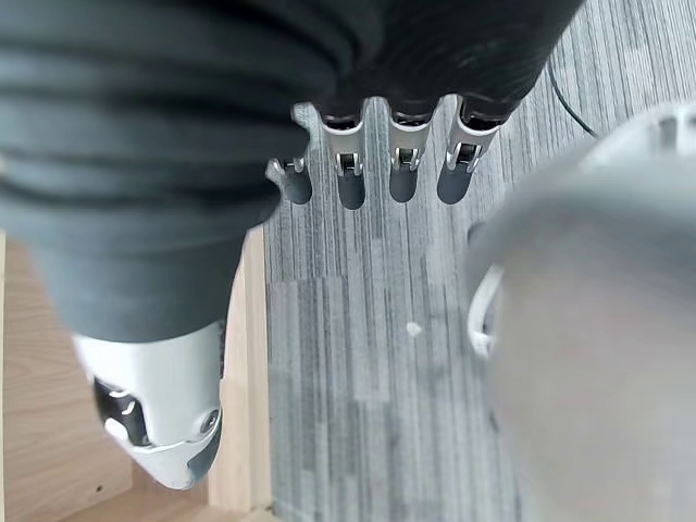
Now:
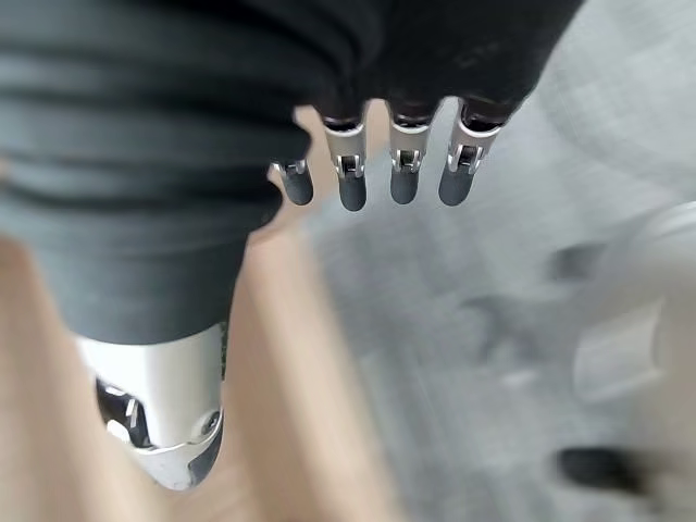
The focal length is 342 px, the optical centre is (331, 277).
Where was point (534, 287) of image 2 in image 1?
[431, 256]
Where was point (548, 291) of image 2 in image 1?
[441, 262]
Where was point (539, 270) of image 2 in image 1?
[440, 242]
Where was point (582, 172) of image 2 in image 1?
[498, 163]
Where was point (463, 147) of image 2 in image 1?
on the gripper
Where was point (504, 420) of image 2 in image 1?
[375, 367]
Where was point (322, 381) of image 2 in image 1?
hidden
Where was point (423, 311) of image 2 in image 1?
[335, 259]
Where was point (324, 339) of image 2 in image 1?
hidden
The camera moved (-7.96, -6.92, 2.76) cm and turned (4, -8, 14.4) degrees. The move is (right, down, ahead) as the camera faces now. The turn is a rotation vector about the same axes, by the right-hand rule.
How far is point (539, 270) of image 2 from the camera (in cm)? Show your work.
In image 1: (440, 242)
Lens distortion: small
With the camera's turn undone = (440, 242) rotated by (-4, 8, -14.4) degrees = (484, 231)
Shift in x = 484 − 539 = -55 px
Pixels from centre = 484 − 331 = 153 px
Depth = (focal length × move right − pixels from centre × move ahead) / shift = (342 × (-7.96) − 153 × 2.76) / (-55) = (-2722.32 − 422.28) / (-55) = -3144.6 / (-55) = 57.2 cm
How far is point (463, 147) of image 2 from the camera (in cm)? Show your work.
In image 1: it moves with the camera, so can't triangulate
Depth ≈ 13.5 cm
